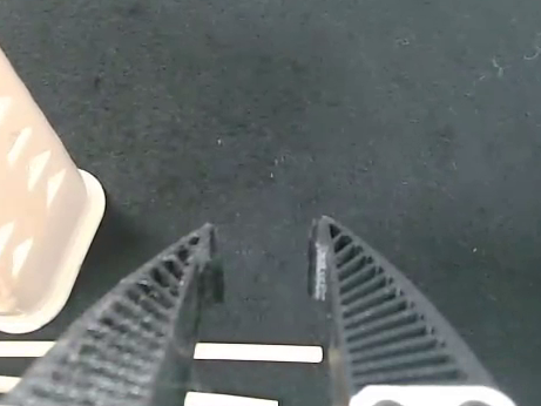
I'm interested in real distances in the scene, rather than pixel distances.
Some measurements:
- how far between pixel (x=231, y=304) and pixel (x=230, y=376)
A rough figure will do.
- 0.03 metres
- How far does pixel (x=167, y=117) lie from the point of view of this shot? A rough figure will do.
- 0.24 metres
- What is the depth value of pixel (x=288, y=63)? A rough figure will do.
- 0.25 metres
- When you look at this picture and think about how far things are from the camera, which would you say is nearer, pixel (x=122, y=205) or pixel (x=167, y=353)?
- pixel (x=167, y=353)
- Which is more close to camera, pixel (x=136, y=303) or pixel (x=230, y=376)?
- pixel (x=136, y=303)
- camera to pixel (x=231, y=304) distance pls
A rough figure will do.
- 0.22 metres
